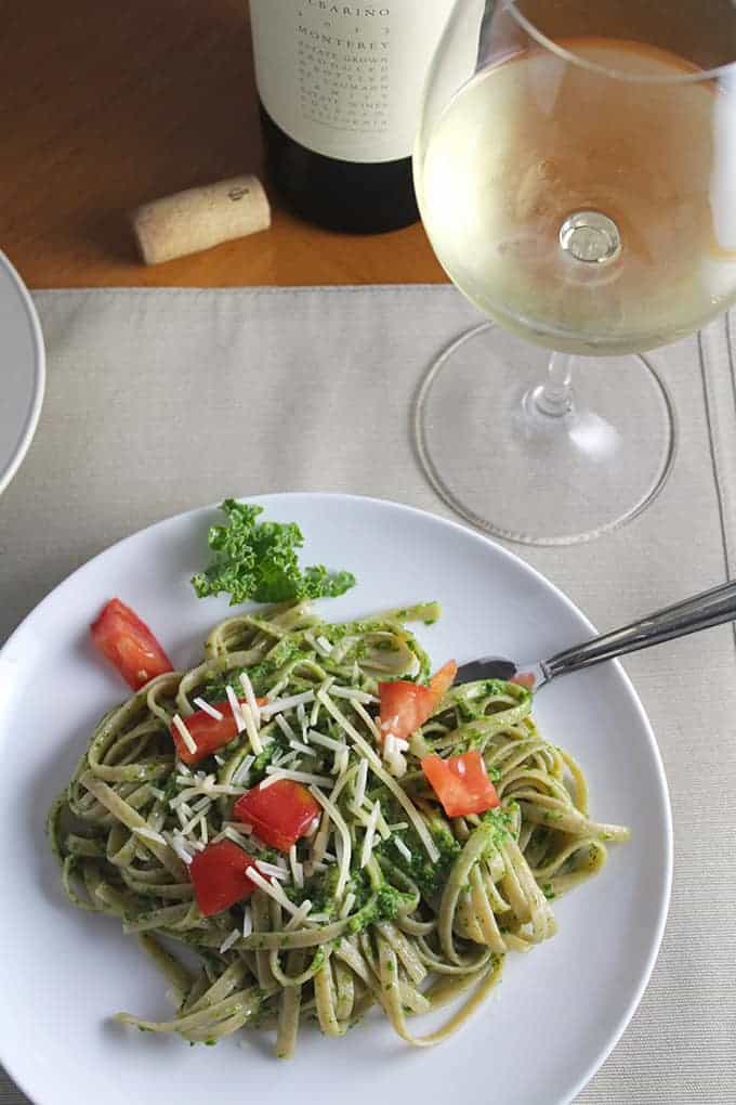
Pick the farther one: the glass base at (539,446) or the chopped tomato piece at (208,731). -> The glass base, it's more distant.
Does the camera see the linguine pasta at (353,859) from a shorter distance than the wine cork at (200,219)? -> yes
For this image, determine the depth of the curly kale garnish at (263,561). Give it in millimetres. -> 582 millimetres or so.
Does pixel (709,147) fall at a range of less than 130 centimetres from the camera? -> yes
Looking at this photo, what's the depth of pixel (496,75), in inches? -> It's 21.2 inches away.
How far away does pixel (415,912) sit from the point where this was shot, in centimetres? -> I'd say 56.2 centimetres.
